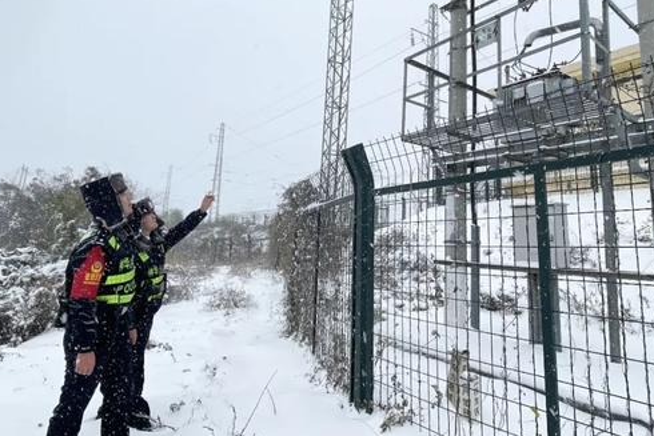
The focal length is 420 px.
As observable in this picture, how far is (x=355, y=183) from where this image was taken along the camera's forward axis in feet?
13.4

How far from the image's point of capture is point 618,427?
337 cm

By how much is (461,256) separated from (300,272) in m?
2.47

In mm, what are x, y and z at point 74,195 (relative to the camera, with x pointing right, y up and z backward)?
(-6678, 604, -11473)

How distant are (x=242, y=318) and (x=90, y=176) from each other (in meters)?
7.67

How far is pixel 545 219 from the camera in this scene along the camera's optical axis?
250 cm

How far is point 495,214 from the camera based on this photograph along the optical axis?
888cm

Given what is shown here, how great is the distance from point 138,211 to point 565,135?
14.1 ft

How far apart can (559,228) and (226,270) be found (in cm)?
1563

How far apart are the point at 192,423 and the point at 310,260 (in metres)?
2.92

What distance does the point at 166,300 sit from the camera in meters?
11.2

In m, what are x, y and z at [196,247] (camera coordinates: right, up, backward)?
(-7.04, -1.59, -23.36)

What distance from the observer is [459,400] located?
3343 mm

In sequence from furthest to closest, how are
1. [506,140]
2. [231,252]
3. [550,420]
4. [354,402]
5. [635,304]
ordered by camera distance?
[231,252], [635,304], [506,140], [354,402], [550,420]

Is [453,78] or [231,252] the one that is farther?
[231,252]

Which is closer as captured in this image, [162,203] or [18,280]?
[18,280]

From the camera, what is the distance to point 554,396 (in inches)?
93.8

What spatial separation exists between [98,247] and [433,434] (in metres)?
2.88

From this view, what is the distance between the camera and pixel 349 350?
443 centimetres

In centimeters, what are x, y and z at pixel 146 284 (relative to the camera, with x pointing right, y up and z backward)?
(-163, -60, -391)

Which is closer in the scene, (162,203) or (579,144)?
(579,144)

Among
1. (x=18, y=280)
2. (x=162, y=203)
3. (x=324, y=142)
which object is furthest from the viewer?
(x=162, y=203)

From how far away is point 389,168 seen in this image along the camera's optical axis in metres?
3.77
